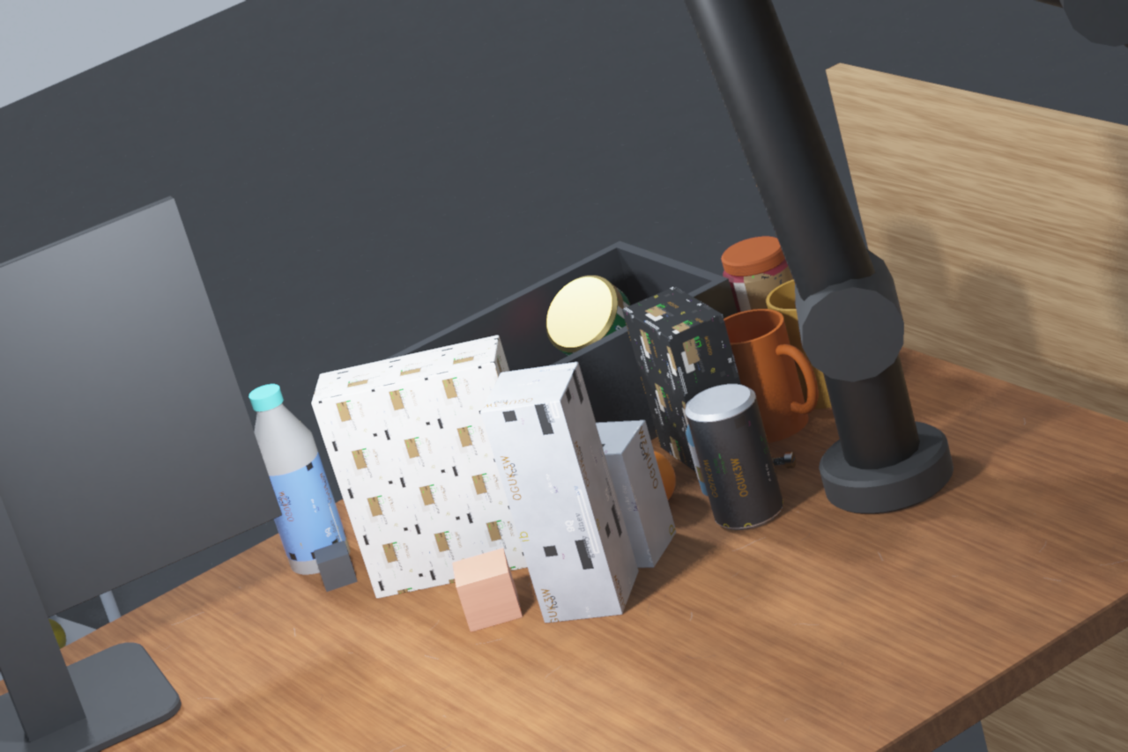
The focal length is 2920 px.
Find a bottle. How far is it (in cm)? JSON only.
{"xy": [296, 482], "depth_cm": 280.5}
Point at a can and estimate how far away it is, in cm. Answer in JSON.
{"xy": [585, 313], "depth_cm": 293.4}
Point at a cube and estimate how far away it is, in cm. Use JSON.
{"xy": [335, 565], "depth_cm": 279.6}
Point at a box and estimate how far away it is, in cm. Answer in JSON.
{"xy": [678, 360], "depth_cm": 275.5}
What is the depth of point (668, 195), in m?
5.58
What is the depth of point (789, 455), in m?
2.78
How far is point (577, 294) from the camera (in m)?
2.95
